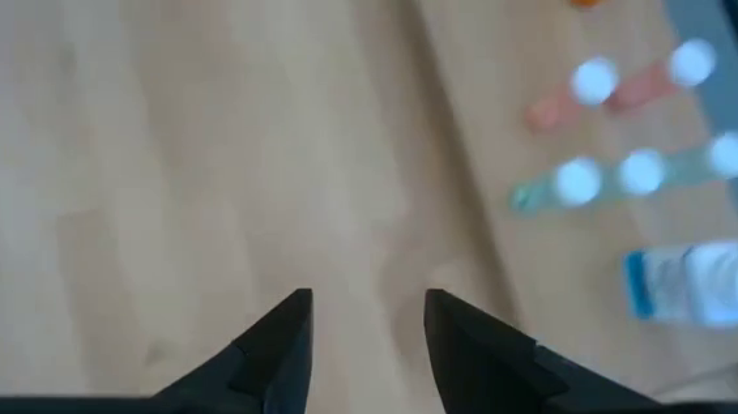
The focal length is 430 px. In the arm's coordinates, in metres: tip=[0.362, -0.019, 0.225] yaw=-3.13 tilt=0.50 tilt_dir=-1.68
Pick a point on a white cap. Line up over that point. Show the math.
White cap: pixel (691, 65)
Going straight down, the gripper lands at: (320, 297)
Error right in the image ≈ 0.231 m
Error up in the image ≈ 0.147 m
Image right, in the arm's axes = (cos(yaw), sin(yaw)) = (cos(-3.13), sin(-3.13)) = (-1.000, -0.012)
Image up, in the arm's axes = (-sin(yaw), cos(yaw)) = (0.012, -1.000)
Move = error right · image right + error up · image up = 0.231 · (-1.000, -0.012) + 0.147 · (0.012, -1.000) = (-0.229, -0.150) m
New position = tip + move = (0.362, -0.019) + (-0.229, -0.150) = (0.133, -0.169) m
Distance to move = √((-0.229)² + (-0.150)²) = 0.274 m
Lined up before moving (within 0.02 m)? 0.274 ≥ 0.02, so no
